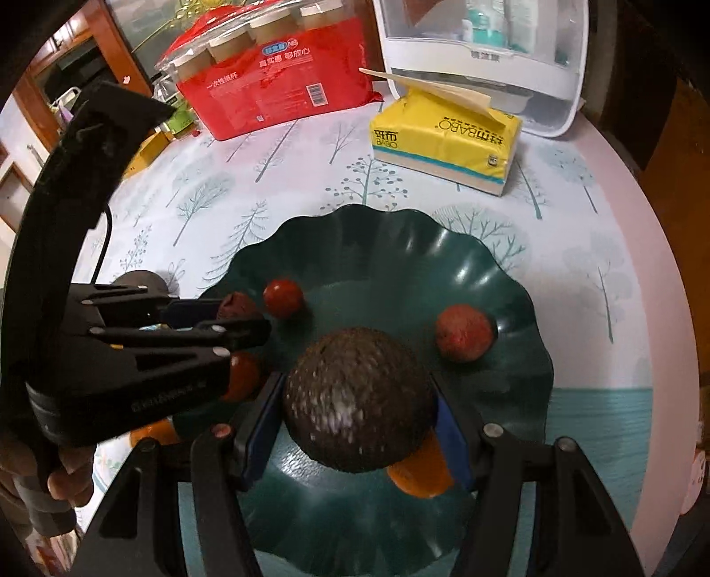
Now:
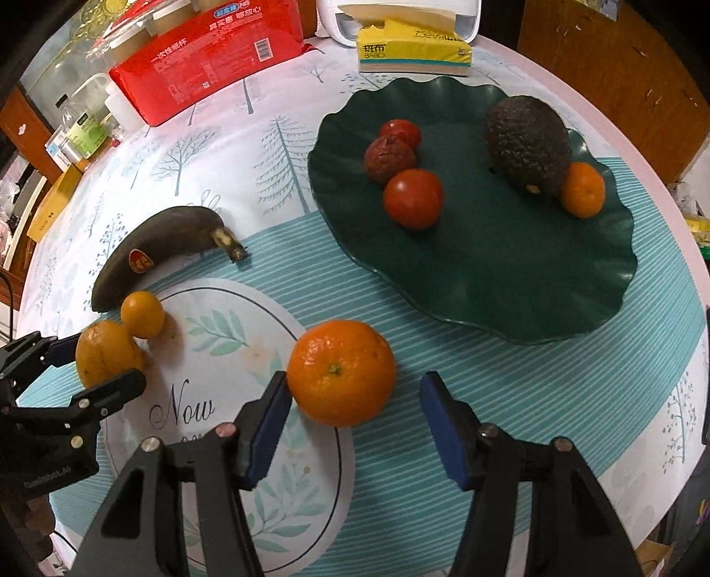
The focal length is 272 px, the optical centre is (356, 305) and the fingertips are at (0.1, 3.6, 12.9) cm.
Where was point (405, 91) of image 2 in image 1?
[347, 225]
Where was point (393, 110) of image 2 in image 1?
[318, 251]
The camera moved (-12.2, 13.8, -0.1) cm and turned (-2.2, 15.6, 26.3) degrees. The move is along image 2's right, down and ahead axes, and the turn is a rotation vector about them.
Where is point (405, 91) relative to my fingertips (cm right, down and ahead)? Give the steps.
Same point in image 1: (347, 225)
Lens distortion: too large to triangulate
Depth ≈ 17.4 cm
Right of the camera ≈ 4.2 cm
Down from the camera ≈ -18.1 cm
From the fingertips = (right, down, depth) − fingertips = (4.2, -18.1, 17.4) − (0.1, 3.6, 12.9) = (4.1, -21.7, 4.5) cm
Between the fingers? no
